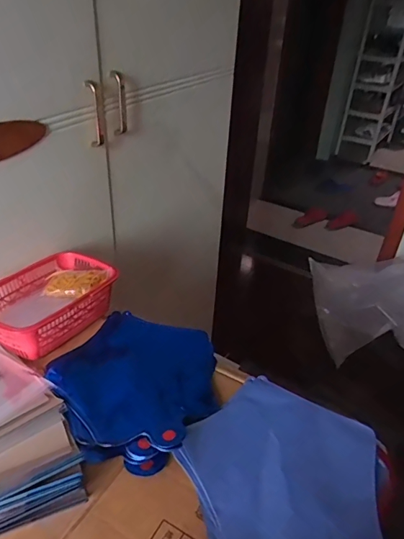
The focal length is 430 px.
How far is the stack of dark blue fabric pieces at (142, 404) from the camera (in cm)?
60.8
